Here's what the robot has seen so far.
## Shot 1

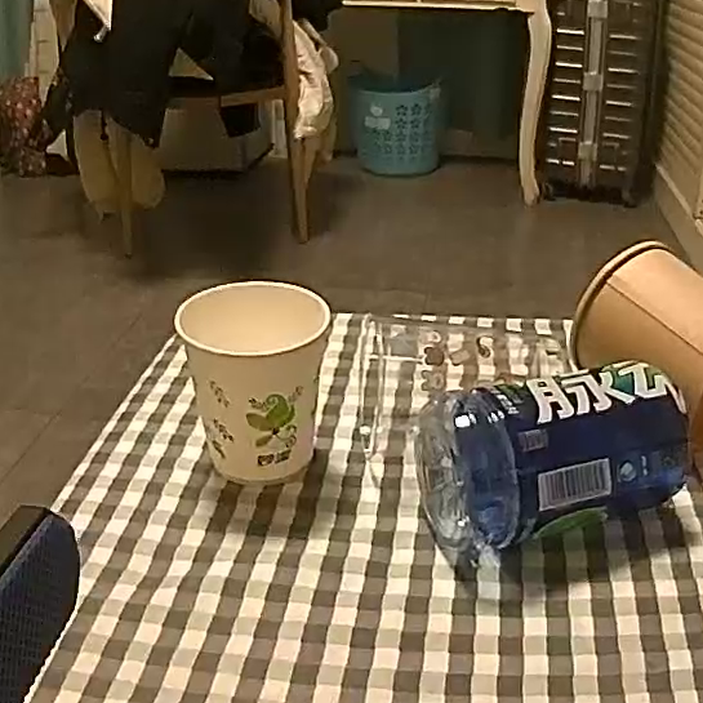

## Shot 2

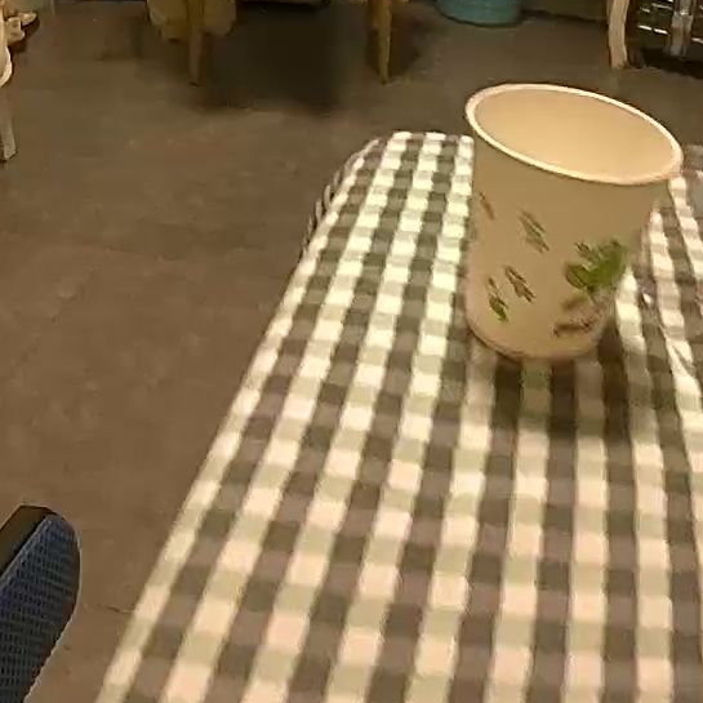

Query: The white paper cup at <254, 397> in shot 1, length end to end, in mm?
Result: 100
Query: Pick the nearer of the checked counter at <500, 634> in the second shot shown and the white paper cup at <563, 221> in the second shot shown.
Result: checked counter
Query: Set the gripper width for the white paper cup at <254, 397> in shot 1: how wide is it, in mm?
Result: 58
